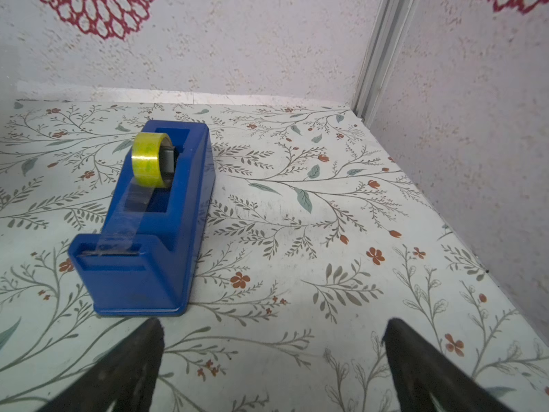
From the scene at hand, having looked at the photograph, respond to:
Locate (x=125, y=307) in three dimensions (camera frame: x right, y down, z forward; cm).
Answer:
(-10.1, 6.4, 15.7)

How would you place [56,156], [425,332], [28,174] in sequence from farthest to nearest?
[56,156], [28,174], [425,332]

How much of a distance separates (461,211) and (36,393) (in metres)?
0.432

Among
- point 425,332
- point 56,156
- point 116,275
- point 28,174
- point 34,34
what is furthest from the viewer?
point 34,34

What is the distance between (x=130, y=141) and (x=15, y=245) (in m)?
0.165

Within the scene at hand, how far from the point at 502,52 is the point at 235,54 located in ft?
1.219

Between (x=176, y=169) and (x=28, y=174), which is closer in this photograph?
(x=176, y=169)

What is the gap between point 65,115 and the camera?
1.126 ft

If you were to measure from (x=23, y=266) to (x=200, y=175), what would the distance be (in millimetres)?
152

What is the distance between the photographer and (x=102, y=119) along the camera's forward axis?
0.344 meters

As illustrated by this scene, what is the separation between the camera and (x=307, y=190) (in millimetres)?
275

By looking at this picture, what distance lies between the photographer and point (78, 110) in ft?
1.170

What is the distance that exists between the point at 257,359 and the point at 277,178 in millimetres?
182

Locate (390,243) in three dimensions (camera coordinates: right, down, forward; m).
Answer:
(0.117, 0.035, 0.231)

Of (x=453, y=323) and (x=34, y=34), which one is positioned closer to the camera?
(x=453, y=323)

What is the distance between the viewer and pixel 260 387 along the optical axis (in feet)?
0.479

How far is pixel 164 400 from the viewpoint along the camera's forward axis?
0.453 ft

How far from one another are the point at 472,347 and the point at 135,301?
0.243m

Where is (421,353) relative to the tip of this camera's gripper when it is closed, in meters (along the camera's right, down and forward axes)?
(0.047, -0.004, -0.021)

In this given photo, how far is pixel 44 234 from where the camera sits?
0.205 m

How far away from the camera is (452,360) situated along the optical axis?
165 millimetres

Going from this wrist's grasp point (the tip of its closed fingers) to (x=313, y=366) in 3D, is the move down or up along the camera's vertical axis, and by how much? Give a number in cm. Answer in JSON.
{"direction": "down", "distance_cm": 5.1}

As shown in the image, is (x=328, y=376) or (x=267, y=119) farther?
(x=267, y=119)

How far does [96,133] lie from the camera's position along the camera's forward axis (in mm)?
319

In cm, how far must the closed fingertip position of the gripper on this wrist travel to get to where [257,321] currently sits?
8.2

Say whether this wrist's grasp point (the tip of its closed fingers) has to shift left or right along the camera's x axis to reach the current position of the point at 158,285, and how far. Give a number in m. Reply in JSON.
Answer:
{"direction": "left", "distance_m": 0.073}

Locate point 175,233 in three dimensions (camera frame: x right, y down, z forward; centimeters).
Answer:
(-6.8, 1.7, 15.8)
